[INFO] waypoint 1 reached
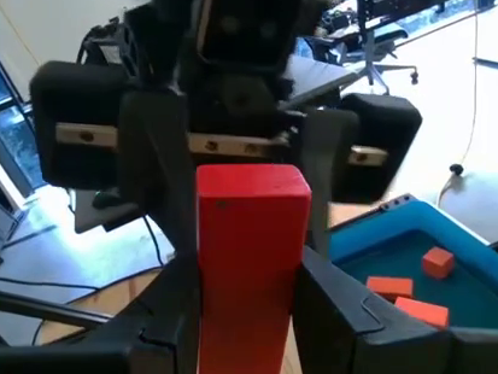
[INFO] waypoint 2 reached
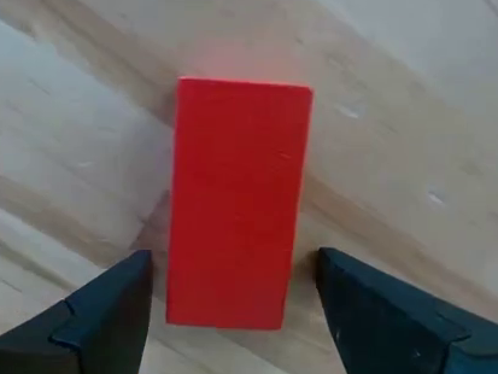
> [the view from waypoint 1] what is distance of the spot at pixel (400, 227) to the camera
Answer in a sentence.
I'd say 0.670 m.
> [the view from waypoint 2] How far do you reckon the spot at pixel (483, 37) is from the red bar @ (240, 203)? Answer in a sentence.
It's about 0.070 m.
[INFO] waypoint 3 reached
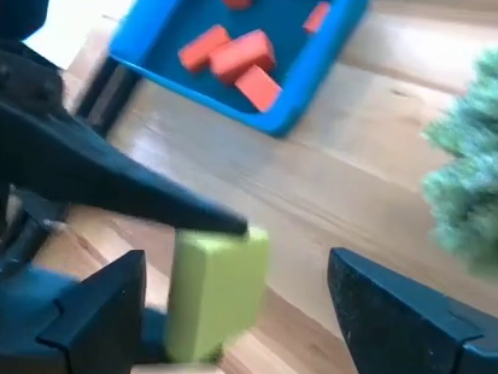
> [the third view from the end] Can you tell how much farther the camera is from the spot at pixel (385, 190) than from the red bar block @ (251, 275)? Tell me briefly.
Looks like 0.139 m.
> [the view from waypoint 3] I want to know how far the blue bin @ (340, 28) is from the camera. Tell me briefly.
Approximately 0.379 m.
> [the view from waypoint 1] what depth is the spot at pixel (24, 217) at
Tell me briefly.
Maybe 3.091 m.
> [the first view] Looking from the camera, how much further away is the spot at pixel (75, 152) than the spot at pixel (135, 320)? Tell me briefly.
0.123 m, approximately.
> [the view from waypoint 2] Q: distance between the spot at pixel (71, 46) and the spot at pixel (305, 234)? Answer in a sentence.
I'd say 0.077 m.
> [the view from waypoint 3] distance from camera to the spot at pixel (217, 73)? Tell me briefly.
Close to 0.426 m.
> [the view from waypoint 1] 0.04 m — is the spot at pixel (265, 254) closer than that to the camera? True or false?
false
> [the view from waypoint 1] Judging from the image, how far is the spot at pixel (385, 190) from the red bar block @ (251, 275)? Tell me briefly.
Estimated: 0.159 m.
